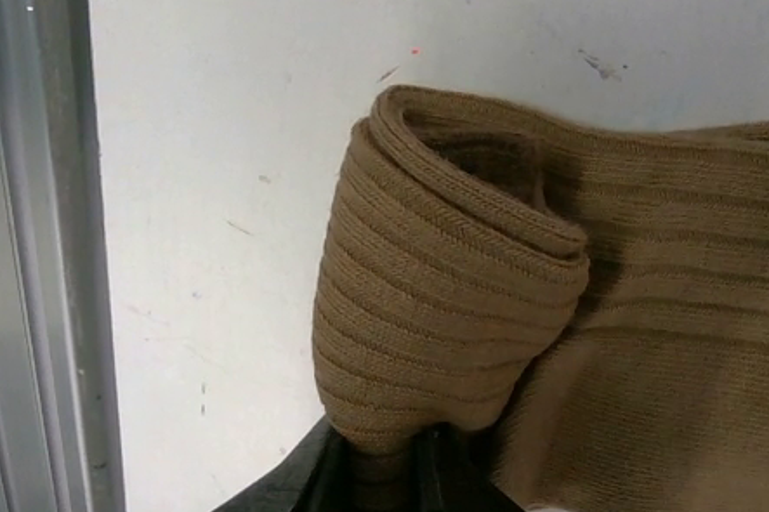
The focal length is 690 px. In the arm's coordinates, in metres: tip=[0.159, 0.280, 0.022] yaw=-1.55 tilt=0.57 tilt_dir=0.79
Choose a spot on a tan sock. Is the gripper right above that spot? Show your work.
Tan sock: pixel (657, 290)
Spot straight below the gripper: (415, 389)
Error right in the picture: about 0.051 m
Error up in the picture: about 0.038 m
Picture right, in the arm's axes = (cos(yaw), sin(yaw)) = (cos(-1.55), sin(-1.55)) = (0.021, -1.000)
Picture up, in the arm's axes = (-sin(yaw), cos(yaw)) = (1.000, 0.021)
Move = error right * picture right + error up * picture up = 0.051 * (0.021, -1.000) + 0.038 * (1.000, 0.021) = (0.039, -0.050) m
New position = tip + move = (0.159, 0.280) + (0.039, -0.050) = (0.198, 0.230) m
Distance to move = sqrt(0.039^2 + (-0.050)^2) = 0.063 m
Lined up (within 0.02 m)? 0.063 >= 0.02, so no
